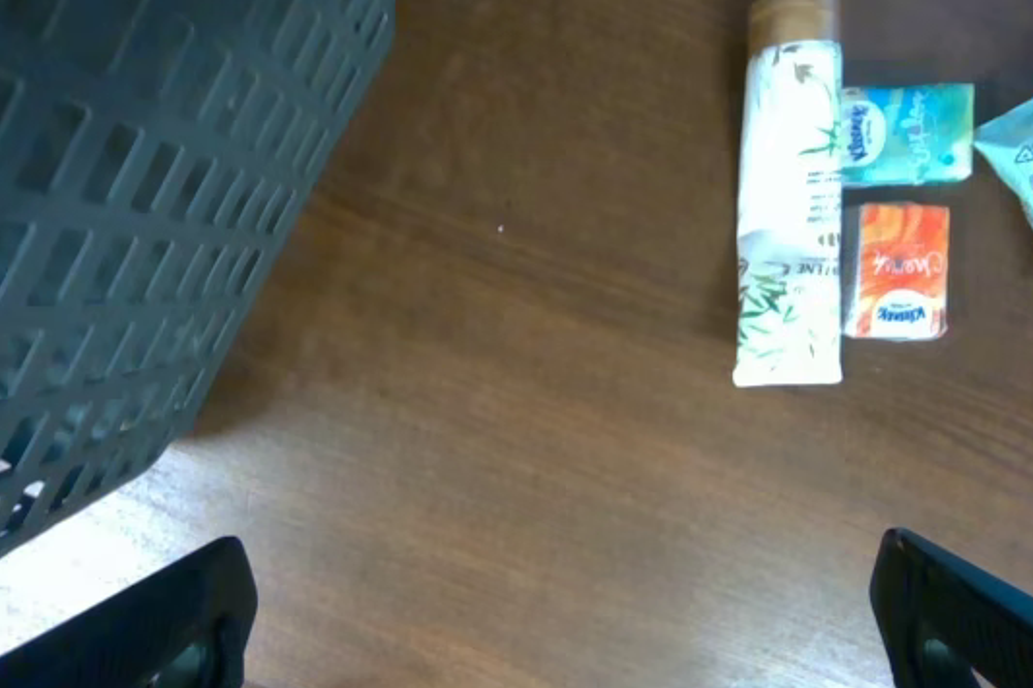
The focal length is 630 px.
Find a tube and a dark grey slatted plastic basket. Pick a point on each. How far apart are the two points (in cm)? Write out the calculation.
Tube: pixel (791, 121), depth ≈ 32.8 cm
Dark grey slatted plastic basket: pixel (150, 111), depth ≈ 19.8 cm
Difference in the image plane ≈ 25.4 cm
Depth difference = 32.8 - 19.8 = 13.0 cm
Straight-line distance = √(difference in the image plane² + depth difference²) = √(25.4² + 13.0²) = 28.5 cm
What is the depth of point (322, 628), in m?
0.394
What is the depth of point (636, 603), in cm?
39.0
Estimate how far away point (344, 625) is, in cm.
39.4
